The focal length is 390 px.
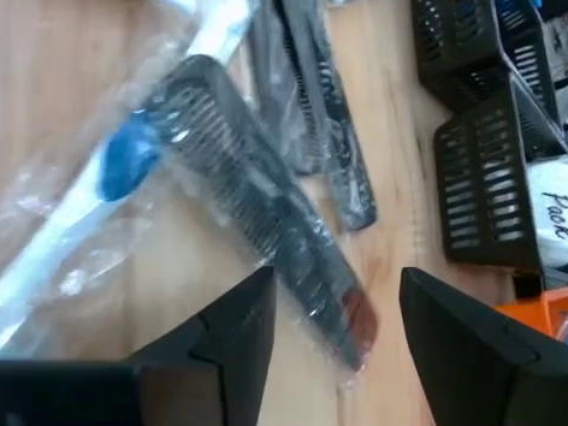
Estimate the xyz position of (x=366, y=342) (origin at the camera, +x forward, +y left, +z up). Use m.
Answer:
(0.147, -0.032, -0.049)

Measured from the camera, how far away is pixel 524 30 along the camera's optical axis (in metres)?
0.329

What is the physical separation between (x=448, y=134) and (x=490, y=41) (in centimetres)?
5.6

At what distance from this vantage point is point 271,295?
0.306 ft

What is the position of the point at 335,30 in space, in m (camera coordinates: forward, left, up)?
(0.165, -0.022, 0.077)

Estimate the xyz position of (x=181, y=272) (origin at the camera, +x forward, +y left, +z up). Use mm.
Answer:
(99, 26, -15)

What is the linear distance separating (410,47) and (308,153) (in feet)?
0.404

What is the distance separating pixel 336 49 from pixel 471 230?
0.127 m

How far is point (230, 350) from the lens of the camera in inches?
2.50

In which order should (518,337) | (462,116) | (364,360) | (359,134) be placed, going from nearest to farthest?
1. (518,337)
2. (364,360)
3. (359,134)
4. (462,116)

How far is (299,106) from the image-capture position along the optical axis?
0.463ft

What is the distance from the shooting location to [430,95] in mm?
232

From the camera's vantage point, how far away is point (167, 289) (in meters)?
0.096

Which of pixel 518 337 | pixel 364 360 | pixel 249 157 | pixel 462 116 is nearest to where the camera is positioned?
pixel 518 337

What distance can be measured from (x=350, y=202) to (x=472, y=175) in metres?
0.111

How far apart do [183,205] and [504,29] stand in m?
0.353

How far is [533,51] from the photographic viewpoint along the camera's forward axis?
32.6 cm

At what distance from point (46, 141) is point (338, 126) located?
10.3 centimetres

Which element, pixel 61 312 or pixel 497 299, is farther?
pixel 497 299

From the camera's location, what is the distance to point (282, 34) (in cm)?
14.0

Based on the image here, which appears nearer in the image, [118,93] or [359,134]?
[118,93]

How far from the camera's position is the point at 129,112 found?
96 millimetres

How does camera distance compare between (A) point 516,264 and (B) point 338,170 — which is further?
(A) point 516,264
